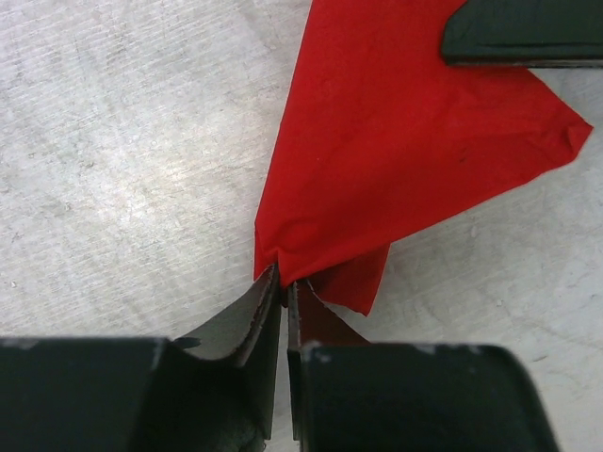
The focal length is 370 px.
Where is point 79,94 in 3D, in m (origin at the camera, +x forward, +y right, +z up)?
(0.147, -0.088, 0.054)

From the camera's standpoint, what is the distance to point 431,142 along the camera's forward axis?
147 millimetres

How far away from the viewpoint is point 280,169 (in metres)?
0.151

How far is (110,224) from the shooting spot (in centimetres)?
15.3

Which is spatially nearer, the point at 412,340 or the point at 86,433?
the point at 86,433

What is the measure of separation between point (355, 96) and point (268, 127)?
37 mm

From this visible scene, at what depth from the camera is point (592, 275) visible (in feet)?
0.543

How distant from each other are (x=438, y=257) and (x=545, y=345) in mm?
66

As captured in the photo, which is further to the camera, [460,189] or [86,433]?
[460,189]

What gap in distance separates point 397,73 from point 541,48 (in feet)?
0.168

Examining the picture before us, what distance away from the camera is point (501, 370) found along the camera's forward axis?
0.103 ft

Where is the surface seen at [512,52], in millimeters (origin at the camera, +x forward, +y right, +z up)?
(109, 64, 53)

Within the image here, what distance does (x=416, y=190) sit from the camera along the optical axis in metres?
0.149

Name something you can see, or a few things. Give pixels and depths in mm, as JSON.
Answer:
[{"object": "red paper napkin", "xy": [396, 160], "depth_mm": 148}, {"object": "grey bench", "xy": [113, 141], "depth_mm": 150}]

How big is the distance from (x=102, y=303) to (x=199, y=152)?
0.076 meters

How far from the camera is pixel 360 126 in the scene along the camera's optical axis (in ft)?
0.484

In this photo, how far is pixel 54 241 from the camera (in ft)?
0.499
